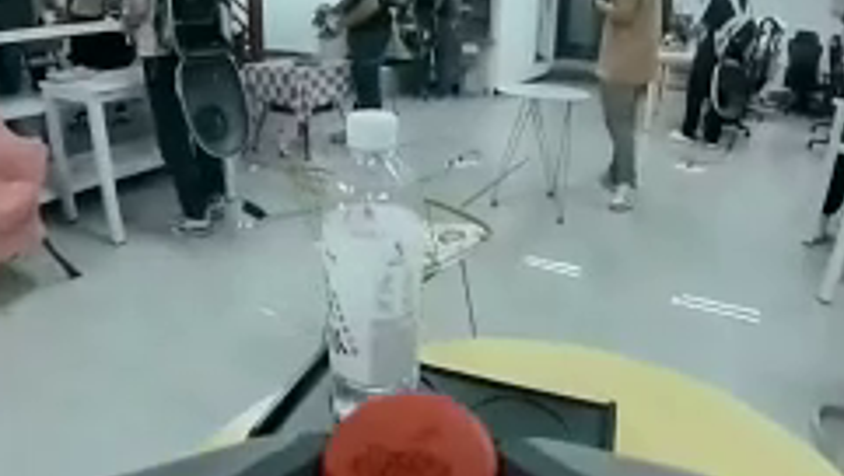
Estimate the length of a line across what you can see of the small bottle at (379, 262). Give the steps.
Real span ≈ 5.9 cm
Edges: (323, 262), (422, 262)
Span in the image = 422 - 323 = 99 px
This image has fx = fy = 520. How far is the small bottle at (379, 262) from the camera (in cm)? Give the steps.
Depth = focal length · real span / span in the image = 520 · 5.9 / 99 = 31.0 cm
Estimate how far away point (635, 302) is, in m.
1.986
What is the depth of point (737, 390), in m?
1.464
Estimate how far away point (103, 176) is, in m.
2.253
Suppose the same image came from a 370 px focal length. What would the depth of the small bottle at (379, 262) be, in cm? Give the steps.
Depth = focal length · real span / span in the image = 370 · 5.9 / 99 = 22.1 cm
